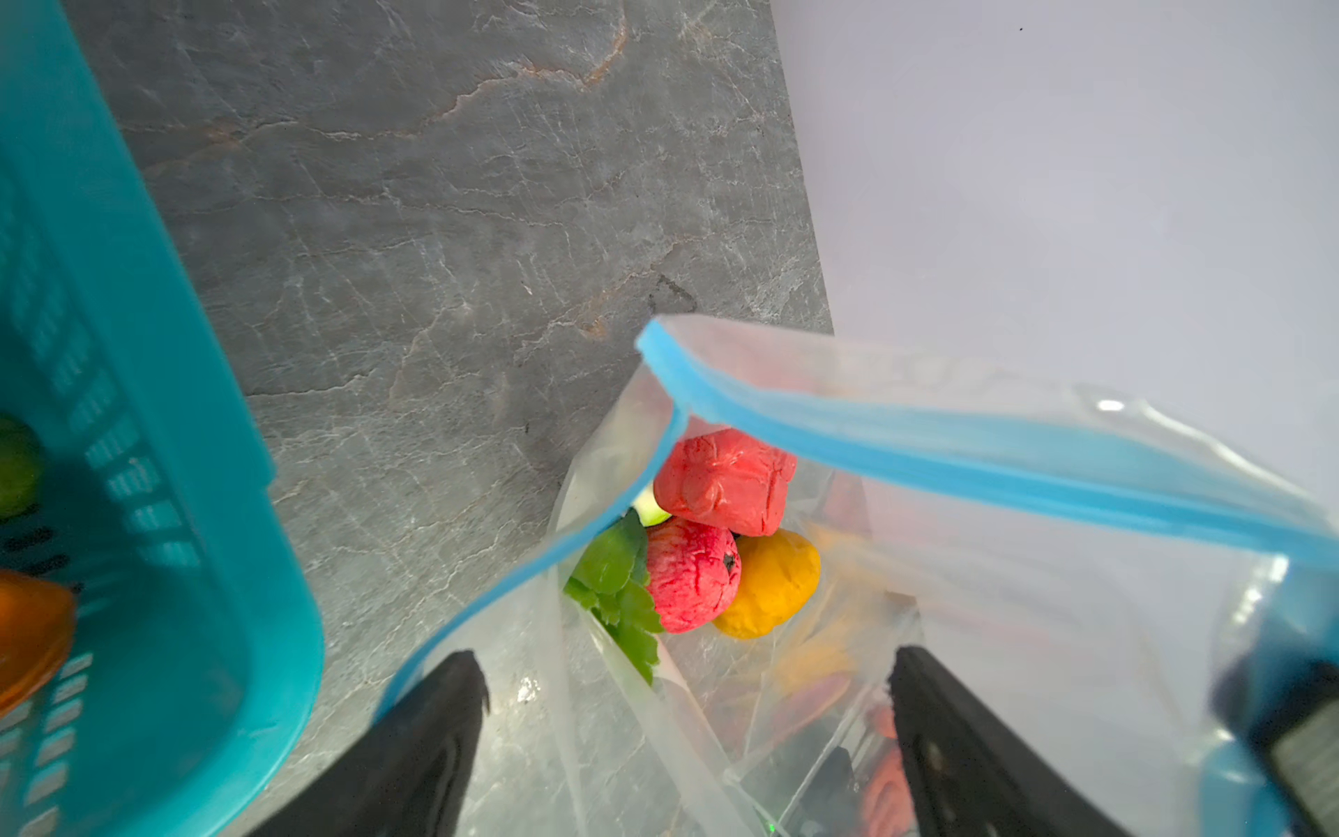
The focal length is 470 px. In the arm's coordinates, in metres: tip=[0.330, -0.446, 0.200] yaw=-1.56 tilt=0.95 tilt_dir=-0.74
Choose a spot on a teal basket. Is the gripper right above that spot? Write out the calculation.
Teal basket: at (164, 725)
Going straight down, the gripper lands at: (411, 579)
Offset right in the image ≈ -0.074 m
Offset up in the image ≈ -0.014 m
Image right, in the arm's axes = (cos(yaw), sin(yaw)) = (cos(-1.56), sin(-1.56)) = (0.011, -1.000)
Image up, in the arm's axes = (-sin(yaw), cos(yaw)) = (1.000, 0.011)
Move = offset right × image right + offset up × image up = -0.074 × (0.011, -1.000) + (-0.014) × (1.000, 0.011) = (-0.015, 0.074) m
Target = tip + move = (0.330, -0.446) + (-0.015, 0.074) = (0.315, -0.372) m
Length of the move = √((-0.015)² + 0.074²) = 0.076 m
Lined up (within 0.02 m)? 0.076 ≥ 0.02, so no
